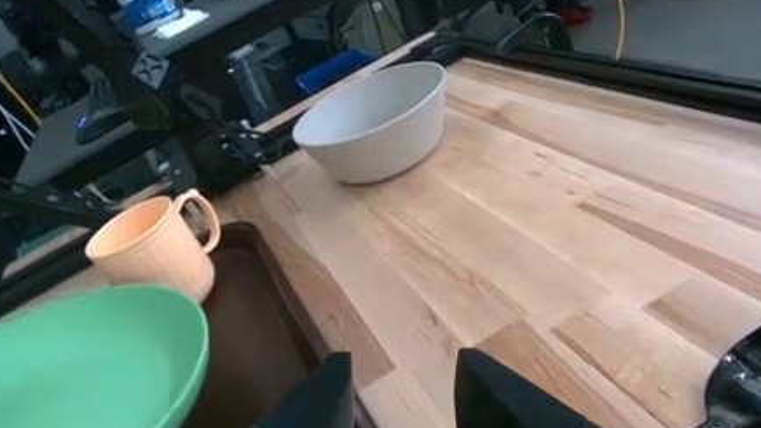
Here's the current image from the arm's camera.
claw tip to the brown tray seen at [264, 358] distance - 329 millimeters.
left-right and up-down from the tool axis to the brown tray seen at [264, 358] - 72 millimeters to the left; 153 millimeters down.
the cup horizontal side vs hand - Left.
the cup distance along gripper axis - 353 millimeters.
